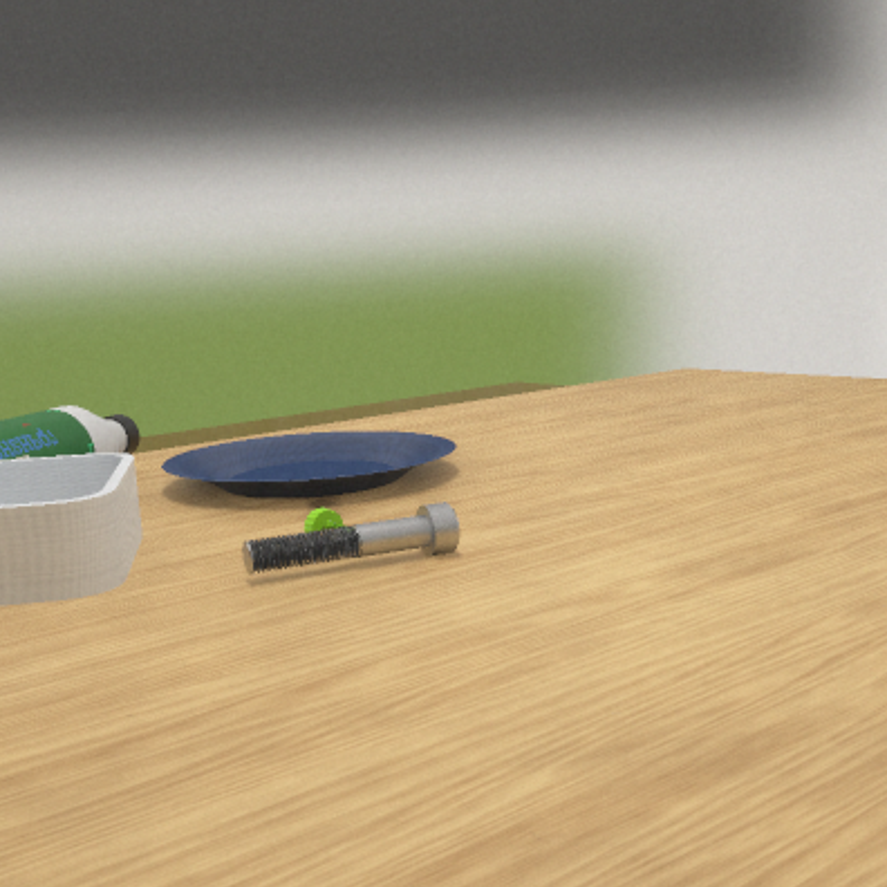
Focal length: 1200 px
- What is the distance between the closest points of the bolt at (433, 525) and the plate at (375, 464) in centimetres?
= 12.1
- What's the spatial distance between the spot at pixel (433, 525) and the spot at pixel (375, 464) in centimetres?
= 25.5
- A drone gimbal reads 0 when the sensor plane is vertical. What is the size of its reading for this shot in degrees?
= 9
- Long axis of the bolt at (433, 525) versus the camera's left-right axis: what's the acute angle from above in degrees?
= 24
